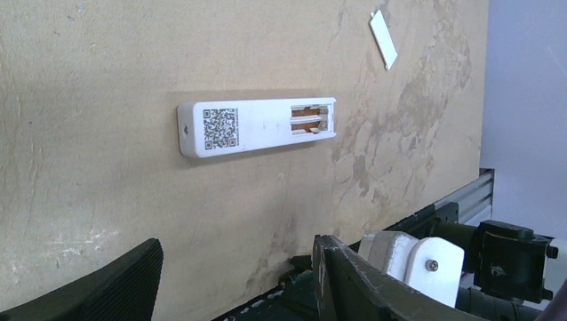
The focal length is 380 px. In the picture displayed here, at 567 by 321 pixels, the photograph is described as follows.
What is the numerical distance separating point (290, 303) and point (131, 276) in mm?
226

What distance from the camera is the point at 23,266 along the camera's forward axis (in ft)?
0.610

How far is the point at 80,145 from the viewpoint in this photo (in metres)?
0.204

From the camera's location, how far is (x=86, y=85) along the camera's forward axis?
0.204m

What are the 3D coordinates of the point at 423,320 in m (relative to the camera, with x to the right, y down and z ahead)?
(0.025, 0.029, 0.069)

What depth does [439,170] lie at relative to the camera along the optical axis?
1.900ft

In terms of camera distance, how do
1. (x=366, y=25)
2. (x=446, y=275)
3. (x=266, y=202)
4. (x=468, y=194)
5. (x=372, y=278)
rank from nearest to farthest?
(x=372, y=278) → (x=446, y=275) → (x=266, y=202) → (x=366, y=25) → (x=468, y=194)

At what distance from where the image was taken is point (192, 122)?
0.767ft

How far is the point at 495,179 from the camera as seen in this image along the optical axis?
754mm

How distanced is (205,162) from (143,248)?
148 millimetres

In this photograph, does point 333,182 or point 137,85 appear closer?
point 137,85

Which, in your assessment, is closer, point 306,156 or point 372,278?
point 372,278

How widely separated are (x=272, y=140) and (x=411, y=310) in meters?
0.213

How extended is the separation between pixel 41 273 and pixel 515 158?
0.772 metres

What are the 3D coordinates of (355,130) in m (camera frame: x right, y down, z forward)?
(0.073, -0.031, 0.402)

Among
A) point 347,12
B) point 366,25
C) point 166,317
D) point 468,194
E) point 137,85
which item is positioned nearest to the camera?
point 137,85

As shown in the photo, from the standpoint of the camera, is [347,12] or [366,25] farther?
[366,25]

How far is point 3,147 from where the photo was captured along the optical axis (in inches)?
6.96

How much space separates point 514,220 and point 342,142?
541 mm

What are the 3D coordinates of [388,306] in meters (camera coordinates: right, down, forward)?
(0.022, 0.031, 0.080)

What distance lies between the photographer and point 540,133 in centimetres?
69.2

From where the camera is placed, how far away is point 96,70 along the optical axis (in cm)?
20.7

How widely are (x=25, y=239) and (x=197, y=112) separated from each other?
117mm
